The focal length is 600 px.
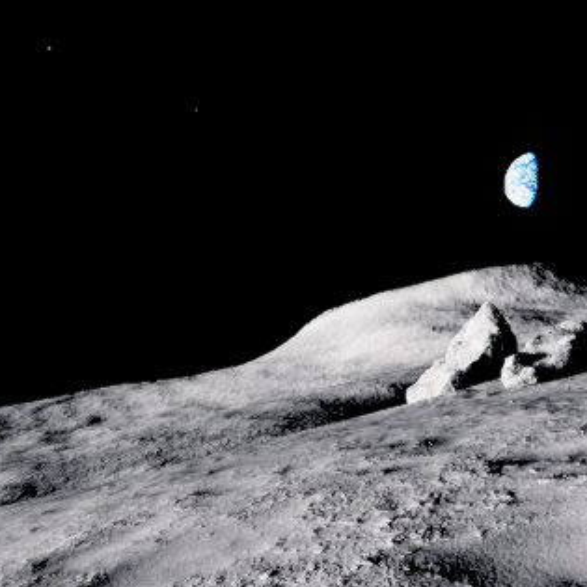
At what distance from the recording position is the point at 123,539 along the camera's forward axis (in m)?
5.40

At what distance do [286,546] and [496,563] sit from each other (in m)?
1.59

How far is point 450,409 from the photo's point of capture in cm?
1161

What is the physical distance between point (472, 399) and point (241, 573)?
1071 centimetres

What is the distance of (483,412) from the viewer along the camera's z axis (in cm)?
902

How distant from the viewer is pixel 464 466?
469 centimetres

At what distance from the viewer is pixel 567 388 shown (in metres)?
10.1

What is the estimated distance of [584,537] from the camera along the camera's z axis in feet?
7.78

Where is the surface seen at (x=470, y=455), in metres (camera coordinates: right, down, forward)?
(1.63, 1.51, 5.16)

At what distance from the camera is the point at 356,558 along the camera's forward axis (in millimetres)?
2975

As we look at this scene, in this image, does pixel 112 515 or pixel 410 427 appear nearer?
pixel 112 515

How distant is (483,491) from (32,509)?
9847 millimetres

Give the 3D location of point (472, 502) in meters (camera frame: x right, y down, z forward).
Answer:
(1.12, 1.31, 3.48)

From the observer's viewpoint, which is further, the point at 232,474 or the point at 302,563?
the point at 232,474

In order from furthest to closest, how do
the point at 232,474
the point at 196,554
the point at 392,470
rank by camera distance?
the point at 232,474 → the point at 392,470 → the point at 196,554

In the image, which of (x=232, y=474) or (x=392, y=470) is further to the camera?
(x=232, y=474)

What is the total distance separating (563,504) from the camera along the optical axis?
9.63 ft

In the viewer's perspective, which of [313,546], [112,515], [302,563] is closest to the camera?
[302,563]

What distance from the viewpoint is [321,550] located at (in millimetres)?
3302

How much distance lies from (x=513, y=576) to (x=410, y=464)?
337 cm

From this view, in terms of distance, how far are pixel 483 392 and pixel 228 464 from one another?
24.0 ft

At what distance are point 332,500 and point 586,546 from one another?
2.69 m

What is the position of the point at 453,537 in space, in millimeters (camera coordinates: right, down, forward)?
(829, 1267, 2876)
